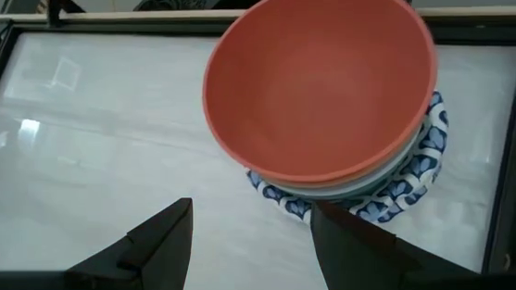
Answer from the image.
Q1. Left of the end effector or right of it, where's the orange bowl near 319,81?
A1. right

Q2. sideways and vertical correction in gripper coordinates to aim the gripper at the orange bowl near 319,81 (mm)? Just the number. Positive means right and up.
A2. [68, 30]

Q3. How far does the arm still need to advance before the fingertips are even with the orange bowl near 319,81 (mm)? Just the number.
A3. 167

